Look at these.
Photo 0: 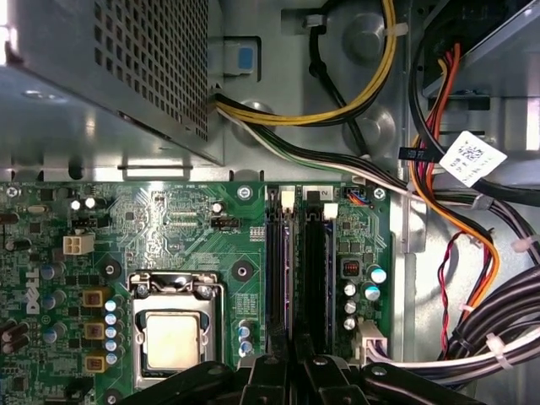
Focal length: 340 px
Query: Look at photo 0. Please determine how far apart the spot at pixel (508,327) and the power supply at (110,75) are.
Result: about 0.147 m
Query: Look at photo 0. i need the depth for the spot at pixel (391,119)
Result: about 0.188 m
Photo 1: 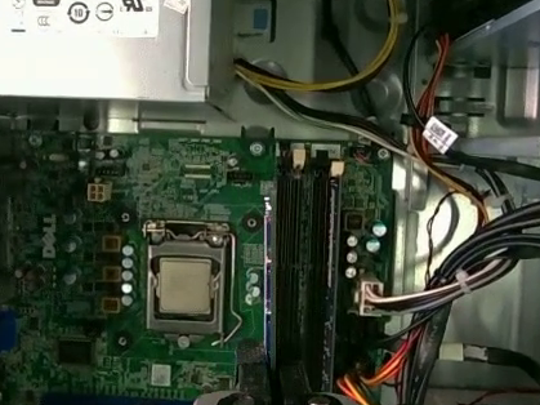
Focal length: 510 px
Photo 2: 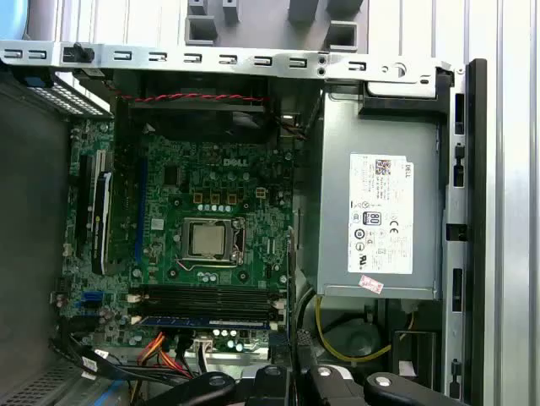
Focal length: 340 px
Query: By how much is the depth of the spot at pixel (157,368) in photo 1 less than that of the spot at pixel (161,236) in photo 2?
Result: 0.049 m
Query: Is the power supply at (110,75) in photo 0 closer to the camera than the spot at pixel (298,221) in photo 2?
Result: yes
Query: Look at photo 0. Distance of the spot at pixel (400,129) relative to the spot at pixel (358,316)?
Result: about 0.105 m
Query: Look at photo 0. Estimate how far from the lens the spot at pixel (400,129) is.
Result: about 0.188 m
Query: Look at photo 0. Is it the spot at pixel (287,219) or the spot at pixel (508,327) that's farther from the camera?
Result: the spot at pixel (287,219)
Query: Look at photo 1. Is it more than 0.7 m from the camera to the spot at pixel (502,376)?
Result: no
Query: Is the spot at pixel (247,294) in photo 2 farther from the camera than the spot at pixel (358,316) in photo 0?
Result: yes
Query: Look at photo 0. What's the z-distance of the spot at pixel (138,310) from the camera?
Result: about 0.182 m
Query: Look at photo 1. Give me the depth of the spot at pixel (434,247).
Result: about 0.320 m
